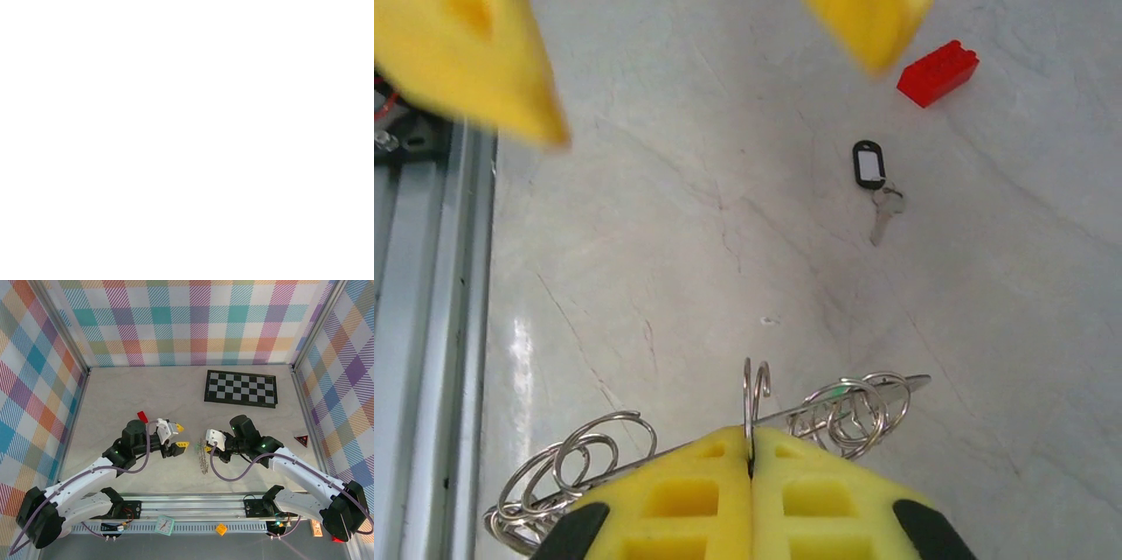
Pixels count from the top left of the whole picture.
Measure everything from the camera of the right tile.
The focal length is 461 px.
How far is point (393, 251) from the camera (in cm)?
28.6
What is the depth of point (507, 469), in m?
0.233
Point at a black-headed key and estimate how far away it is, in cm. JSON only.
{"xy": [876, 175], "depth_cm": 33.6}
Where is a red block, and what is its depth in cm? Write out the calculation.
Pixel: (937, 73)
Endpoints: (905, 94), (973, 50)
Size in the image = √((973 - 905)² + (94 - 50)²) = 81 px
Real size ≈ 6.8 cm
Depth = focal length × real size / size in the image = 461 × 6.8 / 81 = 38.7 cm
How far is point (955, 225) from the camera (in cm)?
32.4
